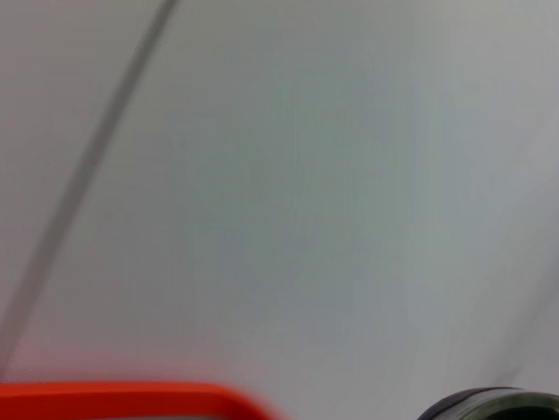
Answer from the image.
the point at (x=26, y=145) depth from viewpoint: 10.9 inches
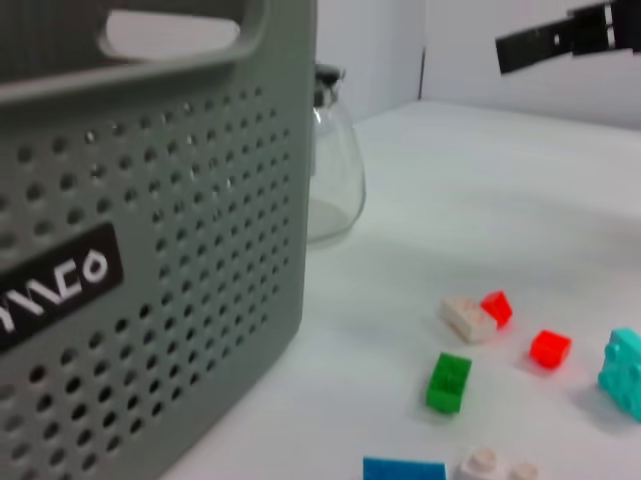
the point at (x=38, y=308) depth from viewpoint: 6.7 inches
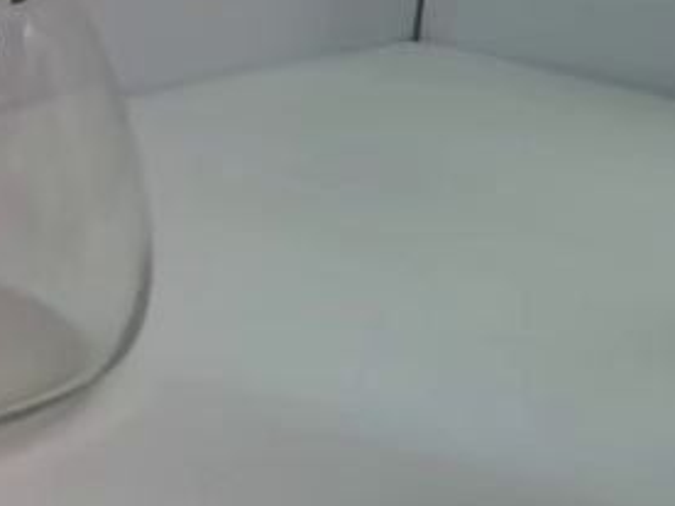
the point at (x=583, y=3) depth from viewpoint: 31.6 inches
